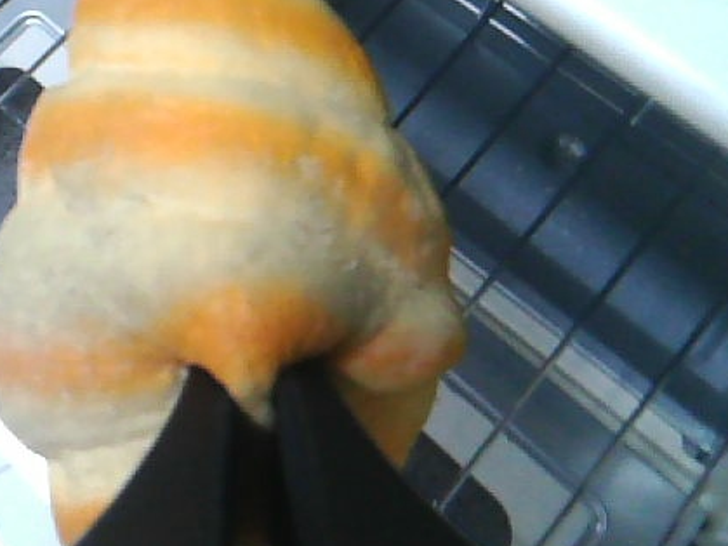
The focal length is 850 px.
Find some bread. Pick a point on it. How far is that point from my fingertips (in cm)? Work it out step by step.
Where the fingertips would meet: pixel (265, 419), depth ≈ 11.7 cm
Bread: pixel (221, 174), depth ≈ 10.7 cm
Forward = object depth - fingertip depth = 10.7 - 11.7 = -1.0 cm
Right of the fingertips ≈ -0.6 cm
Down from the fingertips ≈ -3.4 cm
Distance = √(forward² + right² + down²) = √((-1.0)² + (-0.6)² + (-3.4)²) = 3.6 cm
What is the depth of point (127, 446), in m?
0.11
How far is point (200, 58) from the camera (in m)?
0.12
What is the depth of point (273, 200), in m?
0.11
